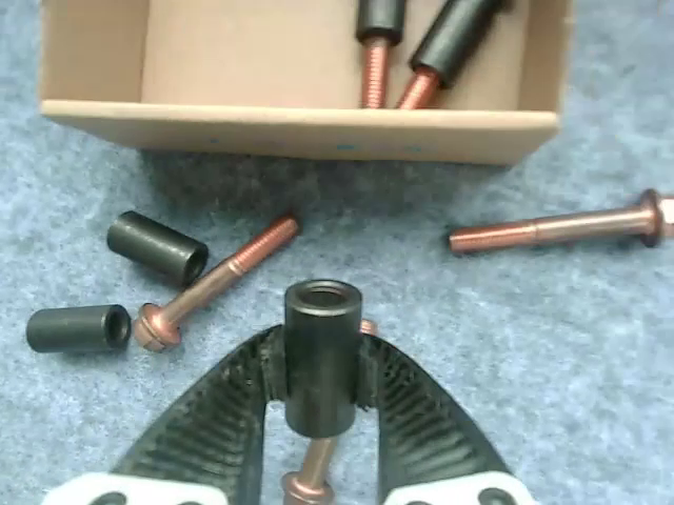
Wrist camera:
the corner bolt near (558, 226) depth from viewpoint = 164 millimeters
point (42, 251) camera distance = 203 millimeters
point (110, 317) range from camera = 187 millimeters
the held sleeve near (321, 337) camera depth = 107 millimeters
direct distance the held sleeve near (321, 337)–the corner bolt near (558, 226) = 101 millimeters
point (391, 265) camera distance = 181 millimeters
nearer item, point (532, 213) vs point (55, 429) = point (532, 213)
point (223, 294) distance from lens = 191 millimeters
